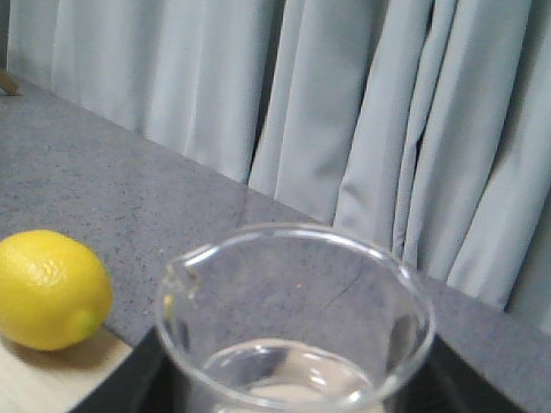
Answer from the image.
- Report the depth value at the spot at (x=182, y=287). Use m.
- ~0.110 metres.
- Report the depth value at the spot at (x=500, y=408). Use m.
- ~0.081 metres.
- Report the depth value at the spot at (x=75, y=315). Use m.
- ~0.322 metres.
- Report the depth value at the spot at (x=459, y=81). Use m.
- ~0.514 metres.
- Report the depth value at the spot at (x=479, y=1). Use m.
- ~0.487 metres.
